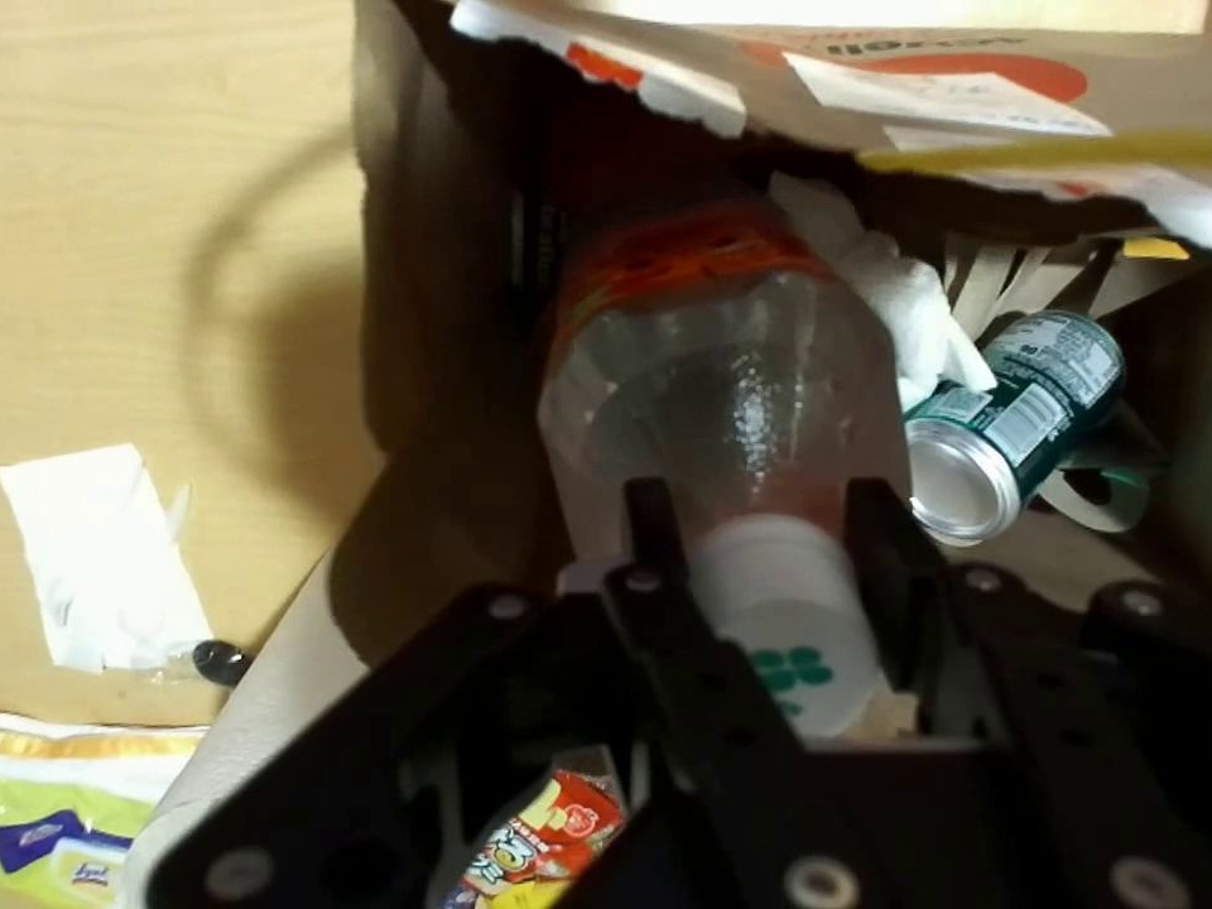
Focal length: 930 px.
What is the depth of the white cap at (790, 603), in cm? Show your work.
Physical size ≈ 3.6 cm
Edges: (726, 524), (868, 700)
Apparent size = sqrt((868 - 726)^2 + (700 - 524)^2) = 226 px
Depth = focal length * physical size / apparent size = 930 * 3.6 / 226 = 14.8 cm
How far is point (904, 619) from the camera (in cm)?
13.7
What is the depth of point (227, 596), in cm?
65.8
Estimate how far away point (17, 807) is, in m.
0.69
